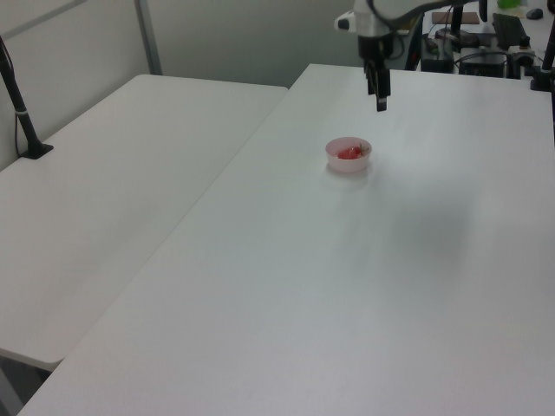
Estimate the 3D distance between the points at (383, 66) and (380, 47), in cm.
4.4
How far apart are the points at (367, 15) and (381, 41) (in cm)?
6.7
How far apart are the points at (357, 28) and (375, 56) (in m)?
0.072
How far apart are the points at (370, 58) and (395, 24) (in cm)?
15.6
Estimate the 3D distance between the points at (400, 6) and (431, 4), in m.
0.054
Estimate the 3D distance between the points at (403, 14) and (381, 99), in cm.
24.4
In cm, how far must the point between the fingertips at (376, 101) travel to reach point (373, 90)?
4.4
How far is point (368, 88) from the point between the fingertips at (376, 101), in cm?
4.7
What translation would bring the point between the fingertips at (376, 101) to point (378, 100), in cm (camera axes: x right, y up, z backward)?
-0.6, -0.9, 5.5
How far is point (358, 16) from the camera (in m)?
1.094
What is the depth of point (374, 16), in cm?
107.6
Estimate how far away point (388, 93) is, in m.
1.146
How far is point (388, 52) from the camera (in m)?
1.136
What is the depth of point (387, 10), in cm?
95.8
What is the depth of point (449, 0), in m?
0.911
